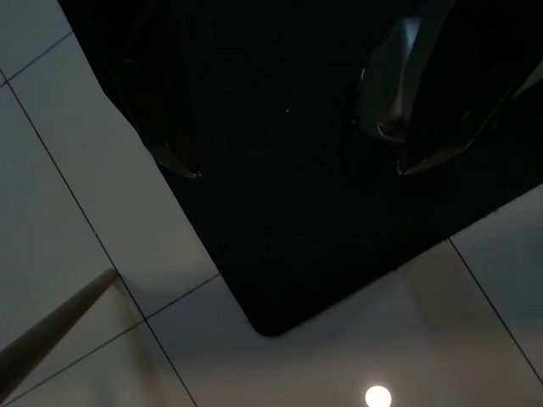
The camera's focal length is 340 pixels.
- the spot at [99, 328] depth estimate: 691 mm.
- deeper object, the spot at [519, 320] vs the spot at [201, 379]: The spot at [201, 379].
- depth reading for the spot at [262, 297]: 639 mm.
